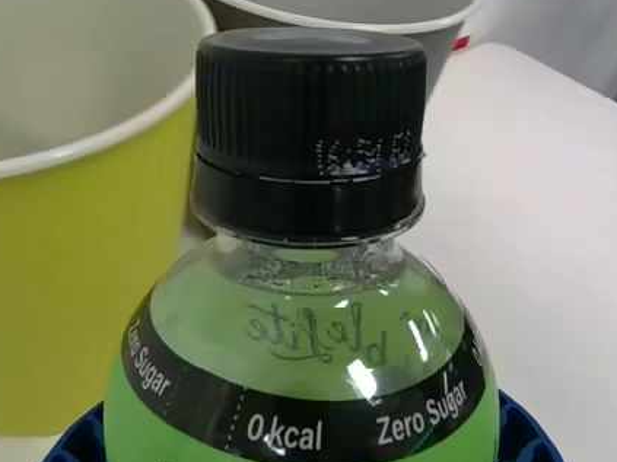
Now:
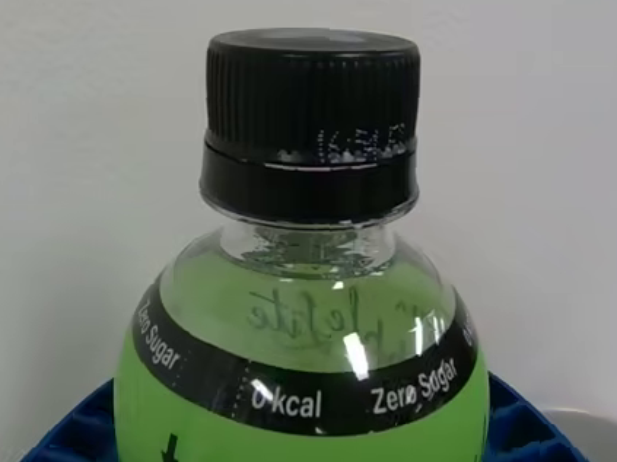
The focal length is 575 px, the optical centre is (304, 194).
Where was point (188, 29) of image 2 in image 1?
out of view
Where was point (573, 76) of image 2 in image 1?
out of view
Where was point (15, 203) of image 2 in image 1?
out of view
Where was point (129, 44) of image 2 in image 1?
out of view
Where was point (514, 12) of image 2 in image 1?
out of view
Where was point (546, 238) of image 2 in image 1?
out of view
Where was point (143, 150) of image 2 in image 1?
out of view
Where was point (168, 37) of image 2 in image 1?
out of view
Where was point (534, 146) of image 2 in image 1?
out of view
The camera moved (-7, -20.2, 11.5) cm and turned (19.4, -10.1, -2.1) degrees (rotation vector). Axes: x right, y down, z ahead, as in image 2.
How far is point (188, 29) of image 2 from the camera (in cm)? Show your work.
Same point in image 1: out of view, so can't triangulate
Estimated depth ~ 19.5 cm
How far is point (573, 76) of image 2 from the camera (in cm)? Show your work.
Same point in image 1: out of view, so can't triangulate
Estimated depth ~ 27.5 cm
